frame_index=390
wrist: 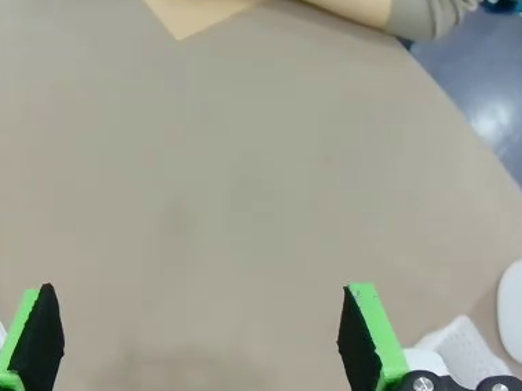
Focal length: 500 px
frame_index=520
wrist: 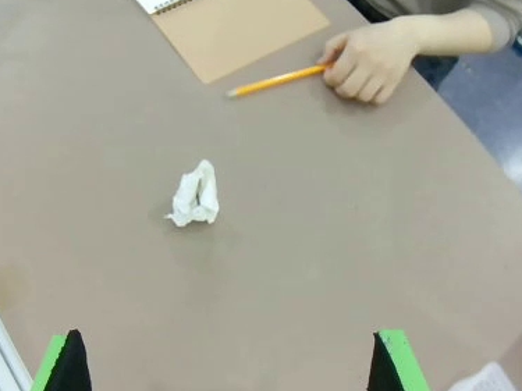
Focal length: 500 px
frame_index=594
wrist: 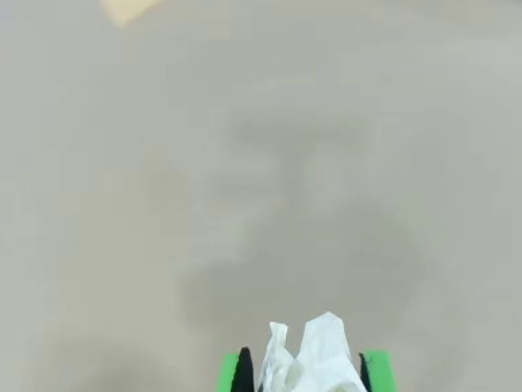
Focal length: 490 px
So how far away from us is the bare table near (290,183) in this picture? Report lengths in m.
about 0.309 m
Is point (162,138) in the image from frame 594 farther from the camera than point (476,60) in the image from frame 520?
nope
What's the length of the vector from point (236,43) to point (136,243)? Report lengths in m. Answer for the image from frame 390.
about 0.276 m
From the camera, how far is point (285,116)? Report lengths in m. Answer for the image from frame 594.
about 0.309 m
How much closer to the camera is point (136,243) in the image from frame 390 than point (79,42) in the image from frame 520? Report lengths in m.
0.115 m
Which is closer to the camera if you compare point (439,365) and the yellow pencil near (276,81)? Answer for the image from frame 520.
point (439,365)
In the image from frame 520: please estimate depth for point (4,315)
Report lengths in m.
about 0.466 m
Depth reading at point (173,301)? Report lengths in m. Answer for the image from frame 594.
about 0.310 m
